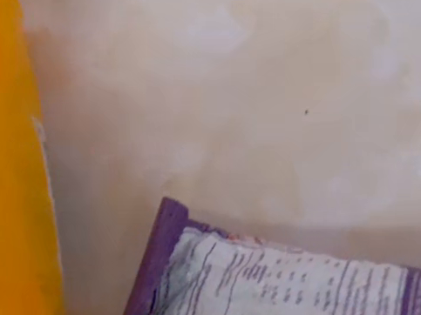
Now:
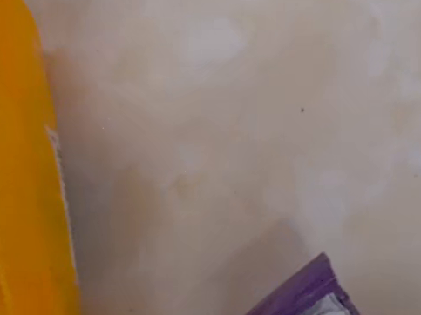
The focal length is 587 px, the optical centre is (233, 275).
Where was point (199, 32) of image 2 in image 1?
[197, 21]
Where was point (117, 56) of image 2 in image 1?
[107, 41]
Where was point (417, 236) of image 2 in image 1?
out of view
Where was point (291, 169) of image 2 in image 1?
[293, 174]
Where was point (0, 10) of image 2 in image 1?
out of view
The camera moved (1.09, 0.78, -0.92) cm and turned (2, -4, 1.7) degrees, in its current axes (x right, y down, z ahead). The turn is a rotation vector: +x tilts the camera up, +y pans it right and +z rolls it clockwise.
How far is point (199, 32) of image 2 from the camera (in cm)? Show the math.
In image 1: (197, 21)
Lens distortion: small, but non-square pixels can throw off triangulation
Estimated depth ~ 19.2 cm
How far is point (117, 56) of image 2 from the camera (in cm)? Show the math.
In image 1: (107, 41)
Lens distortion: small, but non-square pixels can throw off triangulation
Estimated depth ~ 19.8 cm
